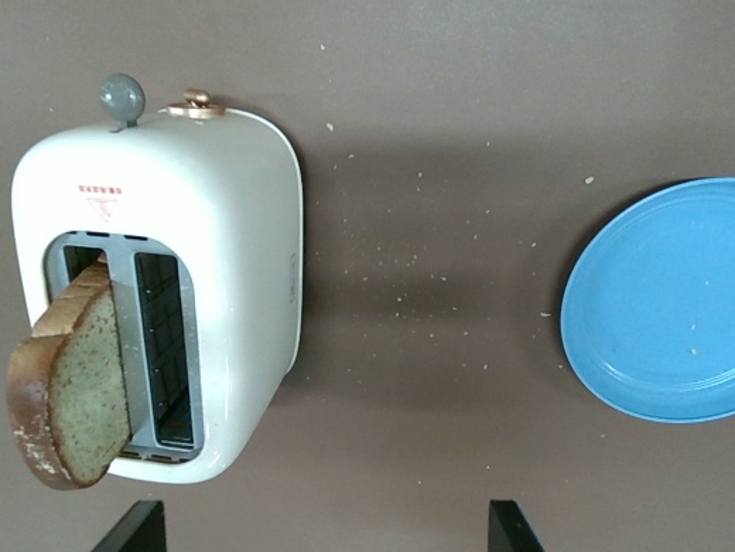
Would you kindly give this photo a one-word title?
Breakfast
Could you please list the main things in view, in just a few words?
Toaster, bread slice, blue plate, crumbs, gripper fingers.
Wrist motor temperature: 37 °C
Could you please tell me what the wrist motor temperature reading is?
The wrist motor temperature is 37 °C.
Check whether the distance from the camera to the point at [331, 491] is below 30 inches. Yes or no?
yes
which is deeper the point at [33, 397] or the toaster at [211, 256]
toaster at [211, 256]
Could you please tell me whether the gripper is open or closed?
It is open.
